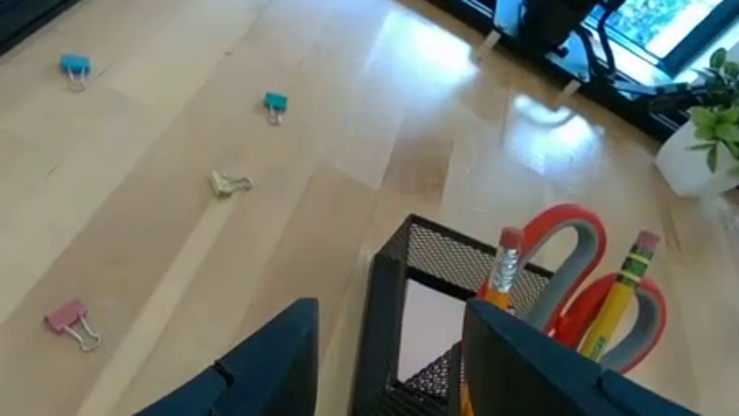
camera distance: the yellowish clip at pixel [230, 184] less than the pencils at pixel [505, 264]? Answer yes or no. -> no
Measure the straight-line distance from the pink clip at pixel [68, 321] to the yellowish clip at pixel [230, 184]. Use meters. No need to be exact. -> roughly 0.12 m
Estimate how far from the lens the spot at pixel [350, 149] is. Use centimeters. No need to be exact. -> roughly 39 cm
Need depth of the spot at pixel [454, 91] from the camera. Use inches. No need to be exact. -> roughly 20 in
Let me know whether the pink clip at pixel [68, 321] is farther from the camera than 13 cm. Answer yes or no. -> yes
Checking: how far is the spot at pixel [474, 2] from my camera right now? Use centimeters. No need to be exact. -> roughly 60 cm
